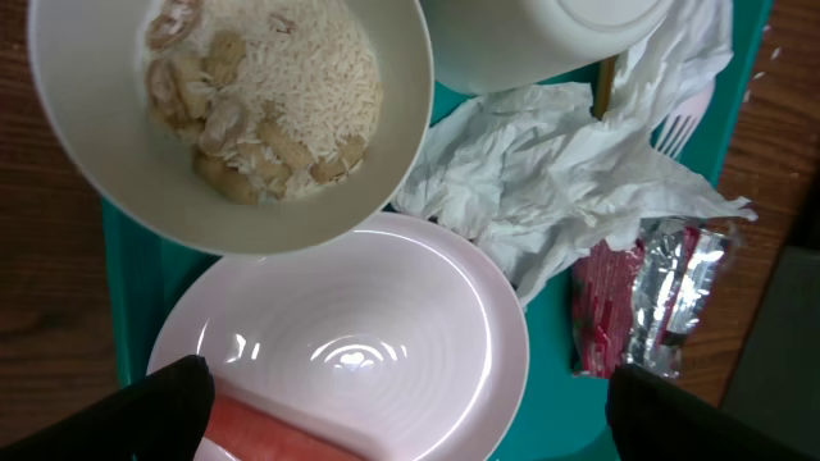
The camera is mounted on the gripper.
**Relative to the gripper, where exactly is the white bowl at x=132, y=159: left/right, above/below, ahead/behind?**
The fingertips need to go 97mm left, 31mm up and 70mm forward.

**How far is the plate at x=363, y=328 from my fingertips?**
My estimate: 124mm.

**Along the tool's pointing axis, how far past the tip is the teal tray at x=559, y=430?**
Looks like 121mm.

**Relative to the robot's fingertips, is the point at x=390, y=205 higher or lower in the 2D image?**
The point at x=390, y=205 is higher in the 2D image.

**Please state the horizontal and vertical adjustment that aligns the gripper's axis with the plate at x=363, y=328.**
The sideways and vertical offset from the gripper's axis to the plate at x=363, y=328 is 24mm left and 68mm down.

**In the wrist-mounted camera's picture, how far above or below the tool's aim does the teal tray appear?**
Moving 171mm down aligns it.

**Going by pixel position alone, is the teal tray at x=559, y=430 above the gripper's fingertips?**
No.

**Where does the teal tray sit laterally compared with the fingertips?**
Should be 100mm right.

